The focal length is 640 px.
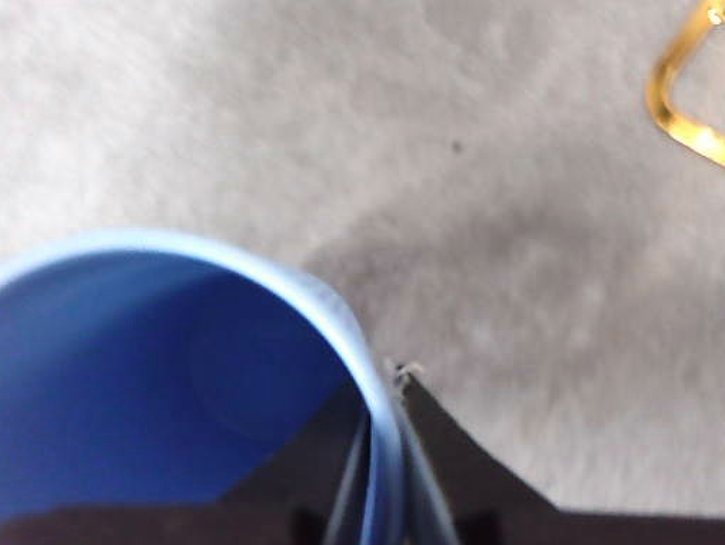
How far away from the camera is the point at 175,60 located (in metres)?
0.257

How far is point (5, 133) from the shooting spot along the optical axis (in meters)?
0.293

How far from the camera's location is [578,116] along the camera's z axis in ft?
0.634

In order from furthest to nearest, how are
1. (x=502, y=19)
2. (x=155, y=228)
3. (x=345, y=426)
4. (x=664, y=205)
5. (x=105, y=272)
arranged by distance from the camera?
1. (x=155, y=228)
2. (x=502, y=19)
3. (x=664, y=205)
4. (x=105, y=272)
5. (x=345, y=426)

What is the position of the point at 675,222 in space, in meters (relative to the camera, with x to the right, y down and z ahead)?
(0.089, -0.014, 0.180)

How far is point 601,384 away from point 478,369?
0.119 feet

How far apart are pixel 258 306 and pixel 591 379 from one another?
0.100m

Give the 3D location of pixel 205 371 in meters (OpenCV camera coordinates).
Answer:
(-0.046, 0.029, 0.193)

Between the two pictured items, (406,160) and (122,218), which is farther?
(122,218)

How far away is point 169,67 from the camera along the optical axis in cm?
25.8

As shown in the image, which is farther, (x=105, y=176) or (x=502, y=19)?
(x=105, y=176)

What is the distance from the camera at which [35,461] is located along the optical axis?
0.136 meters

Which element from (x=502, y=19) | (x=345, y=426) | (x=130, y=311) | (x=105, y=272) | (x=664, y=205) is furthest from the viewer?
(x=502, y=19)

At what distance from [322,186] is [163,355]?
8.2 centimetres

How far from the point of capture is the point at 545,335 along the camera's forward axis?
7.57 inches

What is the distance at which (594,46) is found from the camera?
0.193 m

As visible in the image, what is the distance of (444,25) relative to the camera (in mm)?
213

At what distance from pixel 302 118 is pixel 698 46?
129 millimetres

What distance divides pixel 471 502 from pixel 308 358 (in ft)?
0.391

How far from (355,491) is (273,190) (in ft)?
0.505

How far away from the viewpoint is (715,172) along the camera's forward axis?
17.7 cm

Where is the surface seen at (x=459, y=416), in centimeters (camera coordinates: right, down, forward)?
(3.0, 4.5, 20.1)

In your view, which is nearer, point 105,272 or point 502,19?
point 105,272
